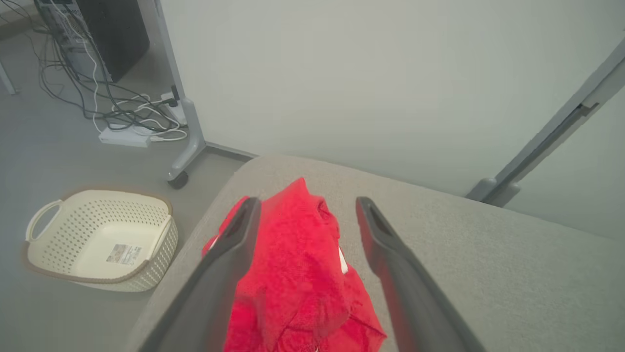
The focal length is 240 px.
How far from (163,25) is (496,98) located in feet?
2.708

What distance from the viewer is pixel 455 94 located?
0.542 meters

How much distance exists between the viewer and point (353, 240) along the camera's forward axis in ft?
1.132

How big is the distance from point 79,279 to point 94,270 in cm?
19.0

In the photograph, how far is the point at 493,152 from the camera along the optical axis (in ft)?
2.027

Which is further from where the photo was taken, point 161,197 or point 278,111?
point 278,111

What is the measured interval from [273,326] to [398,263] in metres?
0.156

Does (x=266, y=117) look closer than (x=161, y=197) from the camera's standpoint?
No

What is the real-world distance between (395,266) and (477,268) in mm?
349

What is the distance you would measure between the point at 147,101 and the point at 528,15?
137.0 centimetres

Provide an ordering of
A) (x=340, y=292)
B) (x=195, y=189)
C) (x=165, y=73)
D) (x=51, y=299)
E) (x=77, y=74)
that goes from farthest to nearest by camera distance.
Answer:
(x=165, y=73), (x=77, y=74), (x=195, y=189), (x=51, y=299), (x=340, y=292)

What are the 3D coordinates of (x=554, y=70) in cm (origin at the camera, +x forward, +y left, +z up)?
(45.3, -48.7, 23.5)

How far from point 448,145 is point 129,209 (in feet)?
2.991

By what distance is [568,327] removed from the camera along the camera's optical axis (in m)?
0.287

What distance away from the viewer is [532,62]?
0.455m

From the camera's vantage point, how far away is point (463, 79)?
1.686 feet

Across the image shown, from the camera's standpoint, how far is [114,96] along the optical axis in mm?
1154

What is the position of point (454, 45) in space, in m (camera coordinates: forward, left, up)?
(0.475, -0.289, 0.289)

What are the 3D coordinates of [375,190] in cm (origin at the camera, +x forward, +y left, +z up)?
(42.4, -11.1, -0.6)

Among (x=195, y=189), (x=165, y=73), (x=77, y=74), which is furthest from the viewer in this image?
(x=165, y=73)

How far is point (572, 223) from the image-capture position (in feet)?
2.319

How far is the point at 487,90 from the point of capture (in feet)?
1.695

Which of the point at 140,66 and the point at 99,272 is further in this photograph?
the point at 140,66
